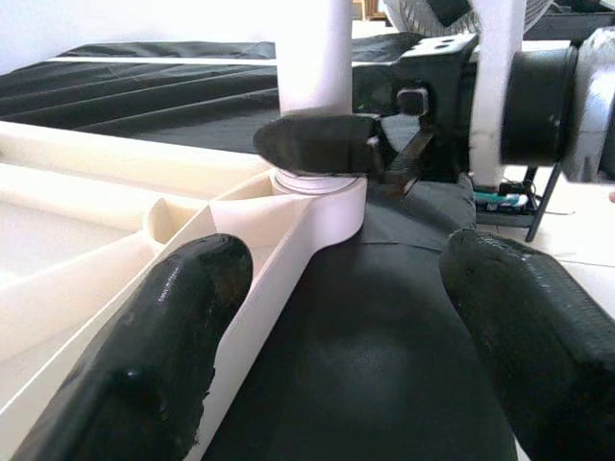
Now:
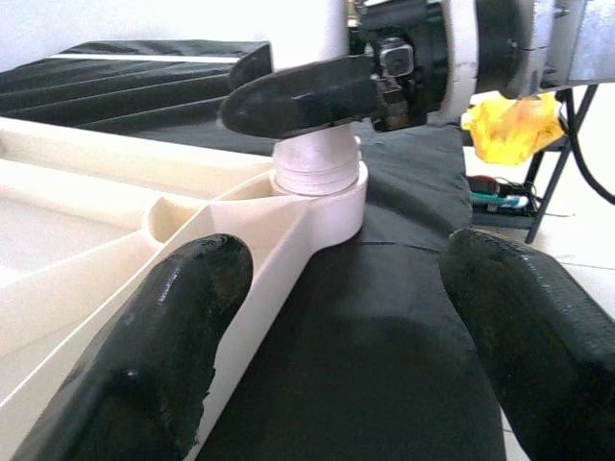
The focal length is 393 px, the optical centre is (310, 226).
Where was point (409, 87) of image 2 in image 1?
moved
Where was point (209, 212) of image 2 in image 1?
[210, 212]
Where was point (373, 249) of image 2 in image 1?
[375, 249]
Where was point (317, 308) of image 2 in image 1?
[320, 308]
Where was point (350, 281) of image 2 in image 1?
[352, 281]
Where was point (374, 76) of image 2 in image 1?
moved
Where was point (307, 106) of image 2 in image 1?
moved
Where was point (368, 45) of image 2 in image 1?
moved
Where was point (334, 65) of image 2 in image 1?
moved
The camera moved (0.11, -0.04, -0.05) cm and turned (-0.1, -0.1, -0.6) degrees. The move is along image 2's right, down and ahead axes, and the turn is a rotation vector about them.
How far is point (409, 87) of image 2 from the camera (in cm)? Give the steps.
Match in image 1: it moved, so can't triangulate
Depth ≈ 16.8 cm
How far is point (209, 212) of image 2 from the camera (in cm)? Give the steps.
Match in image 1: (210, 212)
Lens distortion: small
With the camera's turn undone = (210, 212) rotated by (0.1, 0.1, 0.6) degrees = (211, 210)
Shift in x = 211 − 209 = 2 px, too small to triangulate
Depth ≈ 19.5 cm
